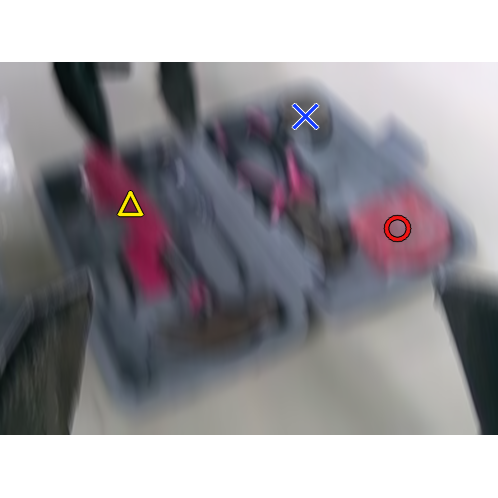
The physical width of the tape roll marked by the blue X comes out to 4.3 centimeters.
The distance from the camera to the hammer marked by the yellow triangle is 33.4 centimeters.
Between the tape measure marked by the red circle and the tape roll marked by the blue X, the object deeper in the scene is the tape roll.
